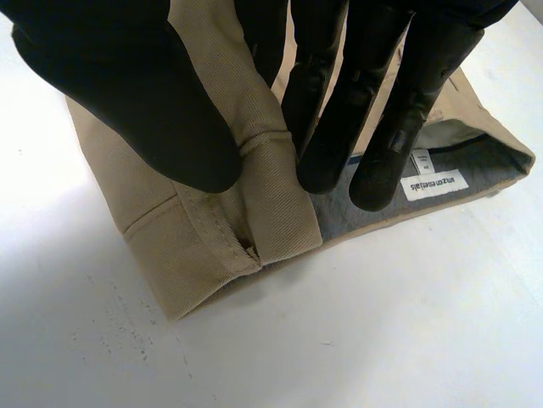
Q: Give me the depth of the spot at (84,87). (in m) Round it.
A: 0.06 m
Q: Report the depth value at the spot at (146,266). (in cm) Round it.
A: 13 cm
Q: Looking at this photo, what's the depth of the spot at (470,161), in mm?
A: 266 mm
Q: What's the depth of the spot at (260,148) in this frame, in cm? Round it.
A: 11 cm
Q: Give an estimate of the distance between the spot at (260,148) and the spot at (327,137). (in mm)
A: 28 mm
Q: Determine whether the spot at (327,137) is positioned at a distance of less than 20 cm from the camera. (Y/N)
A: Y
